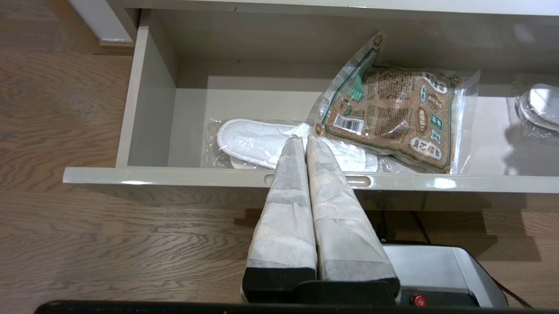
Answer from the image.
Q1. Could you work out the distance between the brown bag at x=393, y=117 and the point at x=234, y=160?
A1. 30.8 cm.

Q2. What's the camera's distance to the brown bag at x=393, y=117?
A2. 52.6 cm.

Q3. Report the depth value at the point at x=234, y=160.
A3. 53.9 cm.

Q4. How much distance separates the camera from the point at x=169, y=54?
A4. 55.8 cm.

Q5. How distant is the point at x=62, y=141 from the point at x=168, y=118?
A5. 71.5 cm.

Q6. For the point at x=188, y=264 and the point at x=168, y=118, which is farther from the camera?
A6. The point at x=188, y=264.

